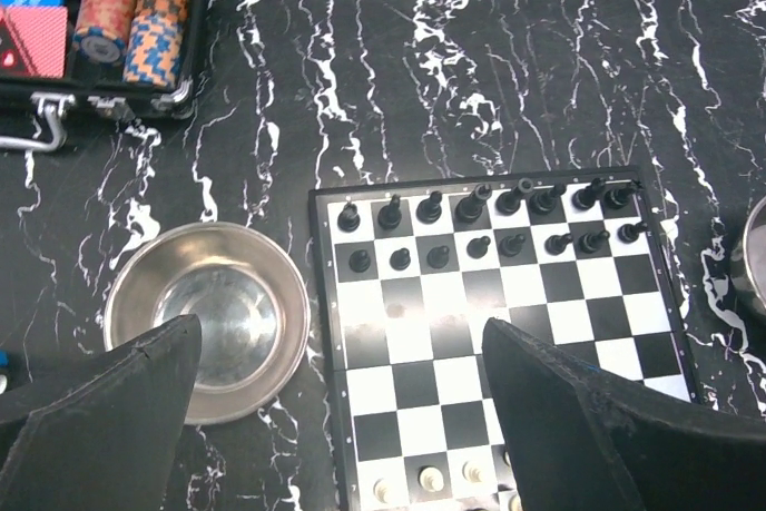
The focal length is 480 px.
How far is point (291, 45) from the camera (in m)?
0.433
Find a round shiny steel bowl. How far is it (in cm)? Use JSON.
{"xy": [213, 272], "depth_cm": 37.3}
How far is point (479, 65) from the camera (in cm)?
44.0
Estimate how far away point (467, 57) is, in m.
0.442
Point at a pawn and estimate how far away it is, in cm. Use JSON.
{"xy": [629, 231], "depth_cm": 38.6}
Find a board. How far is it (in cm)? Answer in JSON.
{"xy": [590, 300], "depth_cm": 37.4}
